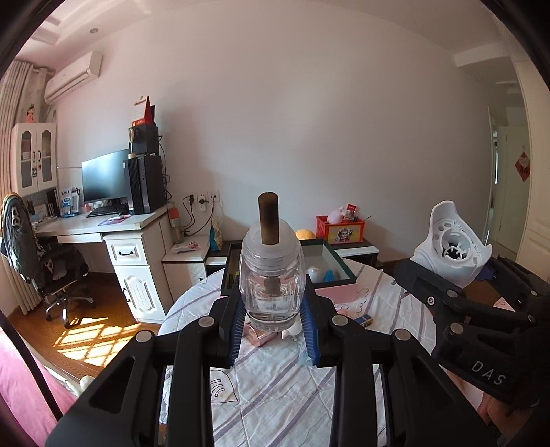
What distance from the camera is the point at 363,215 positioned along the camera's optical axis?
1.68 m

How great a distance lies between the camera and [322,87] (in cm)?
135.8

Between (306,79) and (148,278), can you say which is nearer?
(148,278)

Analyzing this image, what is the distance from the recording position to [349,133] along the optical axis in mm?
1475

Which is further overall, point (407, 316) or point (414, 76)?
point (414, 76)

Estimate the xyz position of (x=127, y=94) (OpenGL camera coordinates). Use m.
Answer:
(-1.210, 1.114, -1.212)

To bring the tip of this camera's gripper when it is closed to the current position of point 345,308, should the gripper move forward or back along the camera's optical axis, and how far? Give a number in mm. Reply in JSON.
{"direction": "forward", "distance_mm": 268}

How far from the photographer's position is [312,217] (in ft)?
5.39

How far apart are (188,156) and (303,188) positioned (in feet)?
2.95

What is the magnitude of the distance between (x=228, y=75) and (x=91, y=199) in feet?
4.84

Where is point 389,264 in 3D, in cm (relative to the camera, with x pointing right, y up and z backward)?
(116.8, -37.3, -183.1)

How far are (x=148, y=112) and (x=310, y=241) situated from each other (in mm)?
1329

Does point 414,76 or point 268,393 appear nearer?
point 268,393

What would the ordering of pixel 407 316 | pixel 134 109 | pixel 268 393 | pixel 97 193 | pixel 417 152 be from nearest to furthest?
pixel 268 393, pixel 407 316, pixel 134 109, pixel 97 193, pixel 417 152

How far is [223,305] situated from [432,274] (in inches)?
4.58

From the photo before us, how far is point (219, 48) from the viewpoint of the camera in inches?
47.02

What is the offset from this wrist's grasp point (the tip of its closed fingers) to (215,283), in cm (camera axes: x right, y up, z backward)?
(-14.0, -10.7, -37.8)

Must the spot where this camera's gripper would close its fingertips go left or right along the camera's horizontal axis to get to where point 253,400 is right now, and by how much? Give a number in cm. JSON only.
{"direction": "left", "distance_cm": 2.3}

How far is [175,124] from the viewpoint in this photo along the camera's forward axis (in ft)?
4.42

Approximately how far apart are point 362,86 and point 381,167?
0.72 metres

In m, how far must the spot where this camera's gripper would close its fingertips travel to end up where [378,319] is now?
0.34

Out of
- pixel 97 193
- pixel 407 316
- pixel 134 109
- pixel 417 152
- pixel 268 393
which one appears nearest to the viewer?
pixel 268 393

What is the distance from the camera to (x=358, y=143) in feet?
4.93

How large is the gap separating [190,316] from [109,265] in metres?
1.95

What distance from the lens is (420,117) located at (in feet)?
4.76

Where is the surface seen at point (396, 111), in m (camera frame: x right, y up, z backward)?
(1.120, 1.026, -1.433)

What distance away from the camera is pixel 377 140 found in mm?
1504
